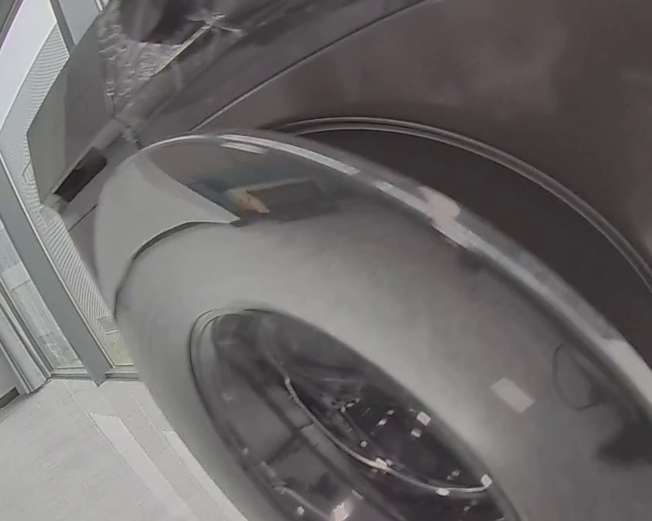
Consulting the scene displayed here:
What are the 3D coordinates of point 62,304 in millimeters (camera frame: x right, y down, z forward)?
(-1619, 212, 2223)

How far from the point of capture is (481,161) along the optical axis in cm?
16.7

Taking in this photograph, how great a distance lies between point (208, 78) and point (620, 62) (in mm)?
195

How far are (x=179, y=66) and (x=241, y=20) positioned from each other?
0.052m

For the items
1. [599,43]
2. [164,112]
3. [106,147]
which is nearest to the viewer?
[599,43]

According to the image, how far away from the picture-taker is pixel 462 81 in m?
0.156

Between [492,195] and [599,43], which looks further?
[492,195]

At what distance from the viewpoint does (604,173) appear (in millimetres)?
139

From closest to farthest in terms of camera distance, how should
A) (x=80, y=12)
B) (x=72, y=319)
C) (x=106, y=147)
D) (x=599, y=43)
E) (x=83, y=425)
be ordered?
(x=599, y=43) < (x=106, y=147) < (x=80, y=12) < (x=83, y=425) < (x=72, y=319)

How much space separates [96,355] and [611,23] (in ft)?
9.230

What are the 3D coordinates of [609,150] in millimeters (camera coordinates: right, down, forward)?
(107, -47, 135)

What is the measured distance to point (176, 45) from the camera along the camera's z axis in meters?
0.213

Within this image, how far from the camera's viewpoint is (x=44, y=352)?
3039mm

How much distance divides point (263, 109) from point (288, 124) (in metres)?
0.017

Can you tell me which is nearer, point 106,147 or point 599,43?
point 599,43

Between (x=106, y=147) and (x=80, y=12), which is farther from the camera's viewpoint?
(x=80, y=12)

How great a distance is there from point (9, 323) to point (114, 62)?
11.950 ft

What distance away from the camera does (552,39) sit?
13.1 centimetres

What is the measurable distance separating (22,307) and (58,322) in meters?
1.134

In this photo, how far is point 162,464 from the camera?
1206mm

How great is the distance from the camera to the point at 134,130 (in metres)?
0.265

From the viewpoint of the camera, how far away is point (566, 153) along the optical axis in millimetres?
145

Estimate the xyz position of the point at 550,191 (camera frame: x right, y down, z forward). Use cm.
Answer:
(9.2, -3.2, 15.5)
